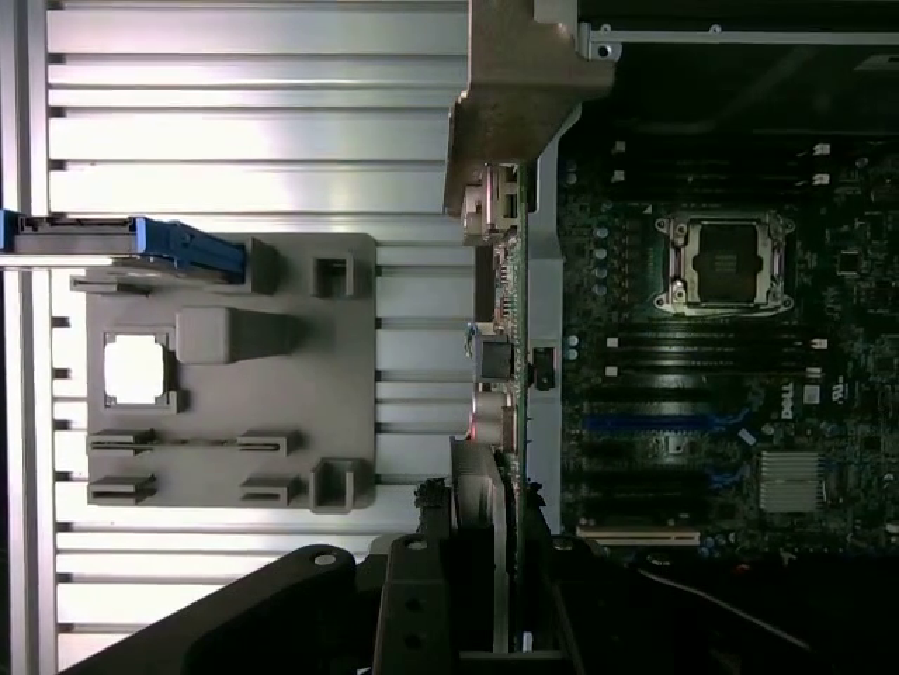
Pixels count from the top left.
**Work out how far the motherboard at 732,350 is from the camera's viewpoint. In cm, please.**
I'd estimate 39.9 centimetres.

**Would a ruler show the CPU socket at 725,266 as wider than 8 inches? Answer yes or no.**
No

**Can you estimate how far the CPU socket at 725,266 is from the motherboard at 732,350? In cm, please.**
Best guess: 6.1 centimetres.

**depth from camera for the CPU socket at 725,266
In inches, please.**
It's about 15.6 inches away.

